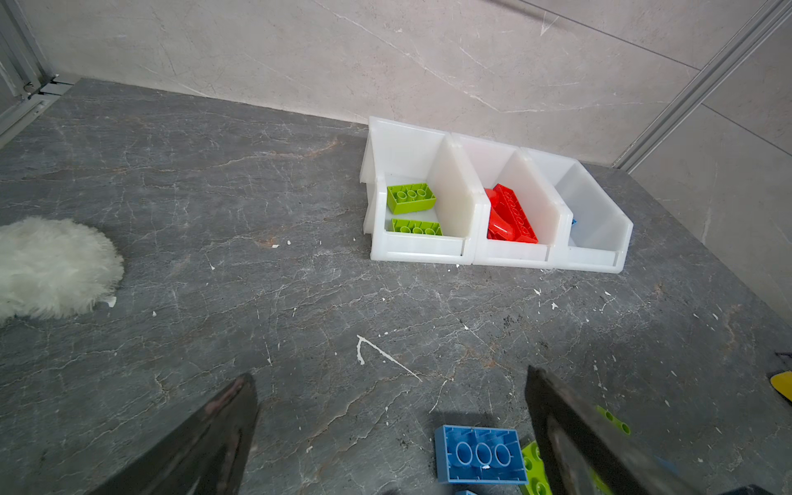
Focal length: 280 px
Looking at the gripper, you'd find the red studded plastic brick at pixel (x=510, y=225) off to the right in this shot.
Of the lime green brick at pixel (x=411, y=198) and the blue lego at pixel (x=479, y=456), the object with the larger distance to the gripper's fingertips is the lime green brick.
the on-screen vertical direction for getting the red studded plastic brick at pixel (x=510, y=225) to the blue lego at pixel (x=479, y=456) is down
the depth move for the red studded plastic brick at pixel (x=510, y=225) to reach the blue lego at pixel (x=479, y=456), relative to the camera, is closer
